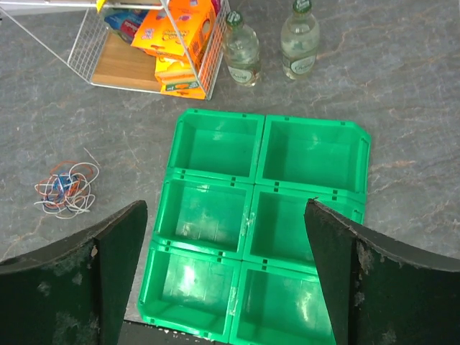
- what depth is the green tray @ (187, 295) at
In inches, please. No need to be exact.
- I'd say 20in.
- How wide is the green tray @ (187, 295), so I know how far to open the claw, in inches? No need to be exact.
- Roughly 5in.
